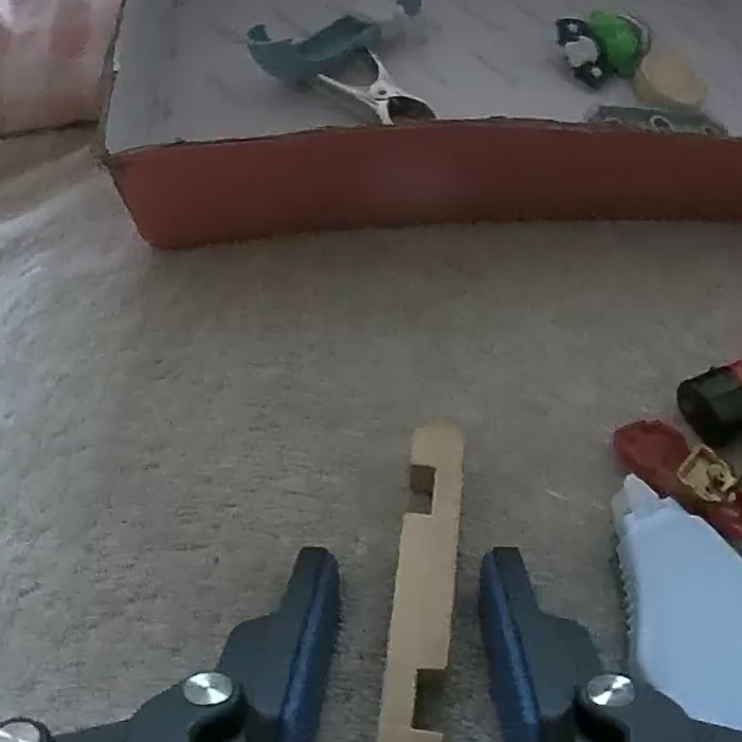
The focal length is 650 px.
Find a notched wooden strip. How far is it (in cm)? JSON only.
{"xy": [421, 611], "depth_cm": 11.4}
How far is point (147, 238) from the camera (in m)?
0.18
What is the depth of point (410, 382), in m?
0.16
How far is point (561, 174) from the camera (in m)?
0.18
